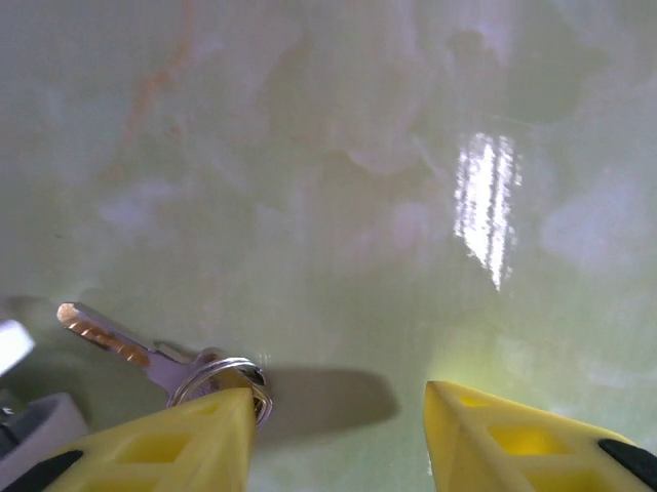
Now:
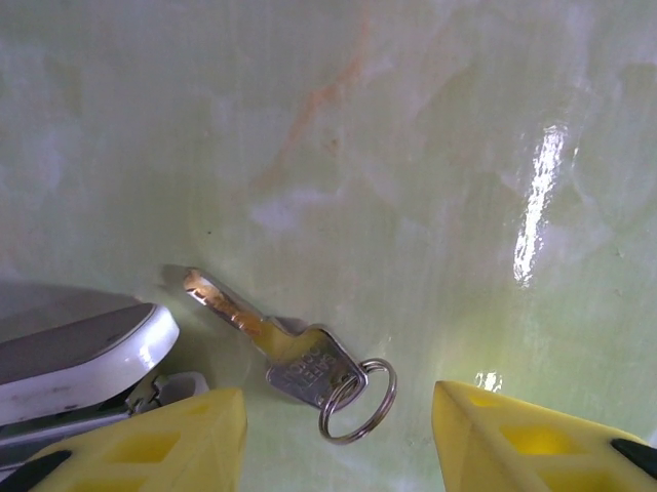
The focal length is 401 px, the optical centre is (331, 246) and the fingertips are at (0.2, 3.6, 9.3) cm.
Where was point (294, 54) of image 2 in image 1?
[119, 38]
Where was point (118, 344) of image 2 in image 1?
out of view
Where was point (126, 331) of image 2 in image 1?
out of view
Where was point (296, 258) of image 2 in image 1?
[154, 258]
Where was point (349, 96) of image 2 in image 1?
[183, 80]
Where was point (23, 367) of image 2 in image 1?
out of view
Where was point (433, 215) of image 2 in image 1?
[288, 200]
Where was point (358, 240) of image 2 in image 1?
[216, 232]
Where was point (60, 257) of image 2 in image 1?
out of view
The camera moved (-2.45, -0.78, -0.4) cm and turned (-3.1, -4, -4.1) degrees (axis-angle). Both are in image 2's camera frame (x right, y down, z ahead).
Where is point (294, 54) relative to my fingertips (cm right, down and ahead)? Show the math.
Same point in image 1: (119, 38)
Lens distortion: small
Without the rotation = (119, 38) rotated by (3.1, 4, 4.1) degrees = (164, 3)
Shift in x = 164 − 294 = -130 px
Pixels from centre = 164 − 331 = -167 px
Depth = (focal length × move right − pixels from centre × move ahead) / shift = (401 × (-2.45) − (-167) × (-0.4)) / (-130) = (-982.45 − 66.8) / (-130) = -1049.25 / (-130) = 8.1 cm
Right of the camera = (x − centre x) × depth / focal length = (294 − 331) × 8.1 / 401 = -0.7 cm
Down from the camera = (y − centre y) × depth / focal length = (54 − 246) × 8.1 / 401 = -3.9 cm
Offset = (right, down, depth) − fingertips = (-0.7, -3.9, 8.1) − (0.2, 3.6, 9.3) = (-0.9, -7.5, -1.2) cm
If I closed now, would that point be between the fingertips? no
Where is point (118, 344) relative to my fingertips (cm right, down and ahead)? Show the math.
Same point in image 1: out of view, so can't triangulate
Estimated depth ≈ 8.4 cm
Right of the camera = (x − centre x) × depth / focal length = (118 − 331) × 8.4 / 401 = -4.5 cm
Down from the camera = (y − centre y) × depth / focal length = (344 − 246) × 8.4 / 401 = 2.1 cm
Offset = (right, down, depth) − fingertips = (-4.5, 2.1, 8.4) − (0.2, 3.6, 9.3) = (-4.7, -1.5, -0.9) cm
If I closed now, would that point be between the fingertips? no
